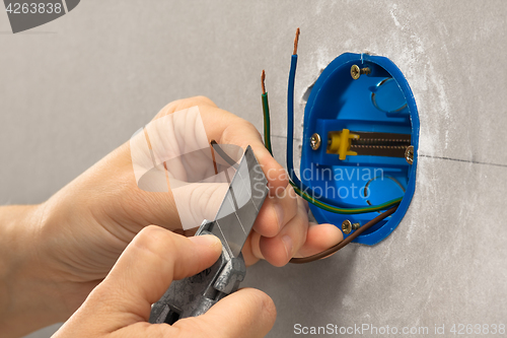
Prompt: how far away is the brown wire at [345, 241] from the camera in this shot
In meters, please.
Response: Maybe 0.179 meters.

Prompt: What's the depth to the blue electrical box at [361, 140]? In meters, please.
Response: About 0.198 meters.

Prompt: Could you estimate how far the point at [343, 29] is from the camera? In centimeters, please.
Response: Roughly 18.6 centimeters.

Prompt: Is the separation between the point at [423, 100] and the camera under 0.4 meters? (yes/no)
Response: yes

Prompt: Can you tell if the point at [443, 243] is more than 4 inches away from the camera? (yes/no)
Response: yes

